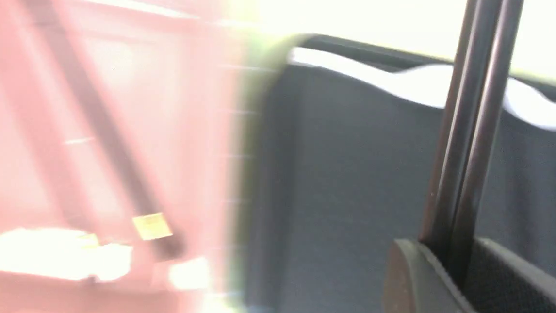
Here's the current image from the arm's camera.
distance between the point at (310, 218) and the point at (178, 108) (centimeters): 15
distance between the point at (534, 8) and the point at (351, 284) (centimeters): 32
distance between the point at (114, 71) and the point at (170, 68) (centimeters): 5
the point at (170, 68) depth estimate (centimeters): 38
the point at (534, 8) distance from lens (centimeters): 44
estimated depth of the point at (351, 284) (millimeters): 382
